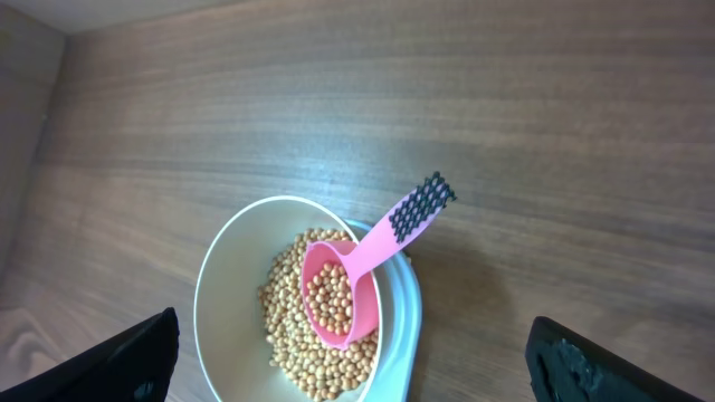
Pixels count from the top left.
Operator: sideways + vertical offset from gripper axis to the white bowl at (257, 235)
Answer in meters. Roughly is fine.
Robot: Left by 0.08 meters, down by 0.08 meters
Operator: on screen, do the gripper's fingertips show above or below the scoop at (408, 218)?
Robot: Below
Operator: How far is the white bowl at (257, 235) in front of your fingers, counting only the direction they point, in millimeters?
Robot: 193 millimeters
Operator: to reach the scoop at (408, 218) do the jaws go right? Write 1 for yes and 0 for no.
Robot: 1
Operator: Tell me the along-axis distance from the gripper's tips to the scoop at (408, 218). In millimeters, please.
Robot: 92 millimeters
